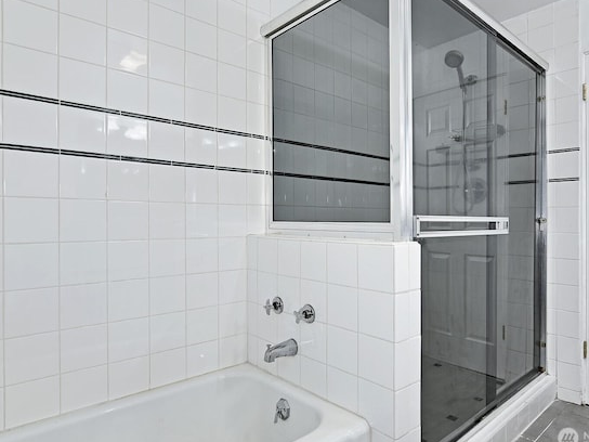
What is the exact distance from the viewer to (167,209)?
171cm

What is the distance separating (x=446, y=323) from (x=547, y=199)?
54.3 inches

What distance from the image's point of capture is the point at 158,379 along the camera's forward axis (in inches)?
66.4

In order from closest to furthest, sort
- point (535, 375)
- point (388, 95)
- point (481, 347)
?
point (388, 95) → point (481, 347) → point (535, 375)

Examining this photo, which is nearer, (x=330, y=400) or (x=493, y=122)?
(x=330, y=400)

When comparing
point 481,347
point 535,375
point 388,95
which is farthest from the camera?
point 535,375

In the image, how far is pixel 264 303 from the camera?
6.09 ft

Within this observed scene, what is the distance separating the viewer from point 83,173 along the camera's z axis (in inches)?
59.5

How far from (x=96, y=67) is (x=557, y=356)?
289 cm

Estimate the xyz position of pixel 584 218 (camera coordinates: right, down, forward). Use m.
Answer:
(1.73, -0.02, 2.25)

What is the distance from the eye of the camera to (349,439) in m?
1.28

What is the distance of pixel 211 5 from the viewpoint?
1.84 metres

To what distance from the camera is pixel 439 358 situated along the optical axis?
1.52 meters

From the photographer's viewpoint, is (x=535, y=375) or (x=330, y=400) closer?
(x=330, y=400)

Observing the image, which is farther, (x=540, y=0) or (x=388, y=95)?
(x=540, y=0)

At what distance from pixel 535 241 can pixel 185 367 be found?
82.8 inches

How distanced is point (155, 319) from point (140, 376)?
9.2 inches

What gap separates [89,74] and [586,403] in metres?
3.08

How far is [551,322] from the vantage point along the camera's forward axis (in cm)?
237

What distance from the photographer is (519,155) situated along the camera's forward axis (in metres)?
2.15

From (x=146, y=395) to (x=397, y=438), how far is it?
993 mm

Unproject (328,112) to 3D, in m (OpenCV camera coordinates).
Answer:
(0.15, -0.47, 1.68)

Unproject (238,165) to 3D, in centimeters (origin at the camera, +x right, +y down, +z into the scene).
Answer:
(-27, -27, 194)
